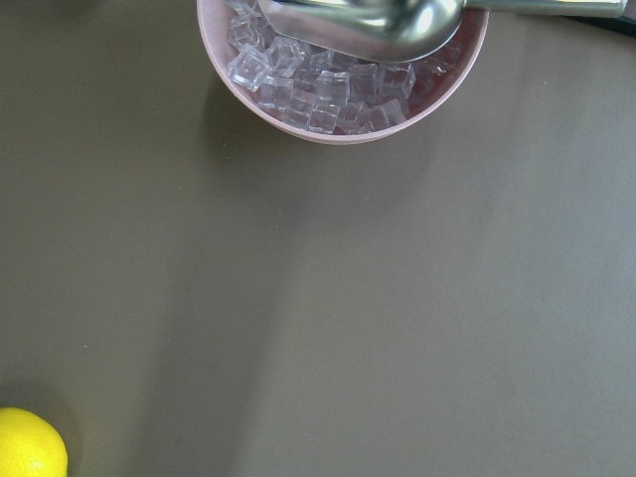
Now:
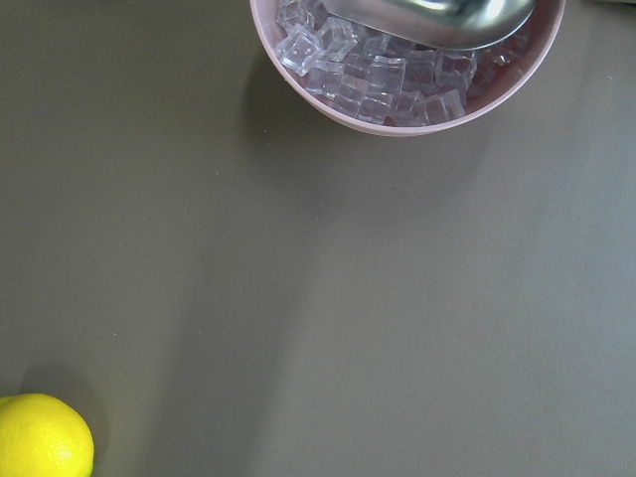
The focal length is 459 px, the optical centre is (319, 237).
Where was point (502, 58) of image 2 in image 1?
[439, 68]
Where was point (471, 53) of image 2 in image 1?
[407, 65]
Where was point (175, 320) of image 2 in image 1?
[144, 330]
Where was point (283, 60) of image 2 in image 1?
[234, 77]
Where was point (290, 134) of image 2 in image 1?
[249, 147]
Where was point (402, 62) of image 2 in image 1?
[346, 75]
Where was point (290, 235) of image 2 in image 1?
[252, 242]
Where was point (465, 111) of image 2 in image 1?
[406, 118]
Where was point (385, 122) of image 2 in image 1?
[334, 132]
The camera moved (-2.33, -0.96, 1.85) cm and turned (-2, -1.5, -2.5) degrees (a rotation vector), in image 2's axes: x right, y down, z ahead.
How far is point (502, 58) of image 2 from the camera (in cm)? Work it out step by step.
Match in image 1: (439, 68)
Lens distortion: small
With the camera's turn undone = (439, 68) rotated by (2, 1.5, 2.5) degrees = (461, 54)
Shift in x = 461 - 502 = -41 px
Pixels from centre = 461 - 319 = 142 px
Depth = (focal length · move right - pixels from centre · move ahead) / shift = (459 · (-2.33) - 142 · 1.85) / (-41) = (-1069.47 - 262.7) / (-41) = -1332.17 / (-41) = 32.5 cm
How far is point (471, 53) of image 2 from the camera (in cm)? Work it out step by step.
Match in image 1: (407, 65)
Lens distortion: small
With the camera's turn undone = (407, 65) rotated by (2, 1.5, 2.5) degrees = (429, 50)
Shift in x = 429 - 471 = -42 px
Pixels from centre = 429 - 319 = 110 px
Depth = (focal length · move right - pixels from centre · move ahead) / shift = (459 · (-2.33) - 110 · 1.85) / (-42) = (-1069.47 - 203.5) / (-42) = -1272.97 / (-42) = 30.3 cm
